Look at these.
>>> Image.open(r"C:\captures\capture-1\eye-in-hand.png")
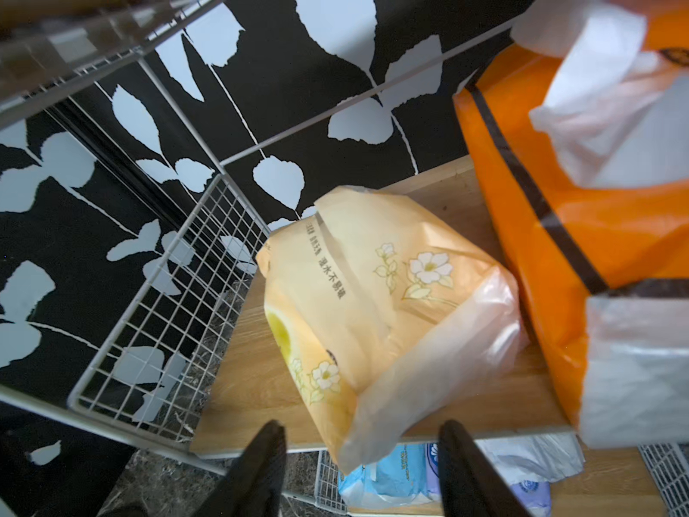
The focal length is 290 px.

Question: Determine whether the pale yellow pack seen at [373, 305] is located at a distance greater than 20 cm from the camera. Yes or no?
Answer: no

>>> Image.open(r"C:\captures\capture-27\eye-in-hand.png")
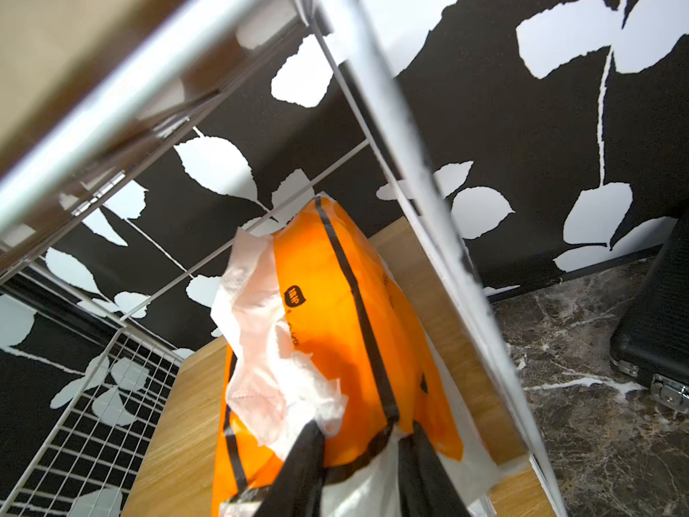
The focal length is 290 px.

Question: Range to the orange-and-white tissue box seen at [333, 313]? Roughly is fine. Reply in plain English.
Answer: Roughly 11 cm from the viewpoint.

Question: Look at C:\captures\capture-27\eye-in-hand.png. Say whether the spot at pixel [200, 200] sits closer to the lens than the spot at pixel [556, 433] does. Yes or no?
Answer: no

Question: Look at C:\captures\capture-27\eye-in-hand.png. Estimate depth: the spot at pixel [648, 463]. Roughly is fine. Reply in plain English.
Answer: Estimated at 25 cm.

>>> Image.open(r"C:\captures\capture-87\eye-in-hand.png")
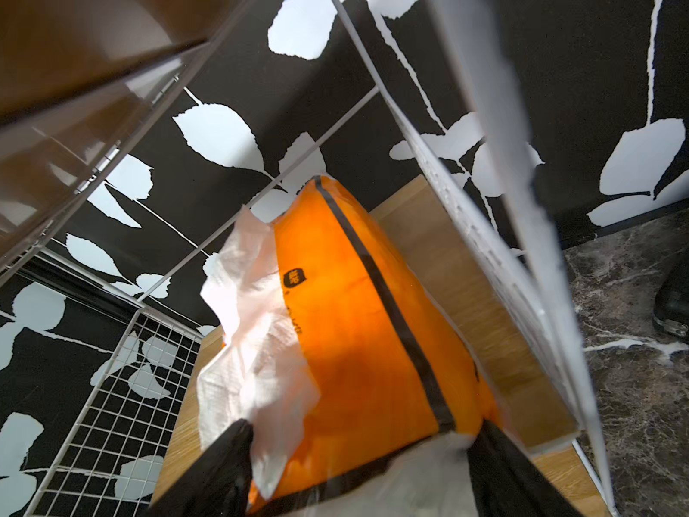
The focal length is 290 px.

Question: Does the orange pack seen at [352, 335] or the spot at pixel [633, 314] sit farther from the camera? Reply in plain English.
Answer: That would be the spot at pixel [633, 314].

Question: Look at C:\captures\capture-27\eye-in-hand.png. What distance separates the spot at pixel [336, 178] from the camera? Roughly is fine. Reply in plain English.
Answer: 38 cm.

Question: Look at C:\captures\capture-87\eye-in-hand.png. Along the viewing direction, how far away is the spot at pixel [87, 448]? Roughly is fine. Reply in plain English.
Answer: That's 55 cm.

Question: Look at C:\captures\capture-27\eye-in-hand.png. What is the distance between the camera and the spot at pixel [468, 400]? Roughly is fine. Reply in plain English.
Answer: That's 13 cm.

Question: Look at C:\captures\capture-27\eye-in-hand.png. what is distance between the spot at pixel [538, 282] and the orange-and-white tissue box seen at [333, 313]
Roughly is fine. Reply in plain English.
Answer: About 44 cm, straight-line.

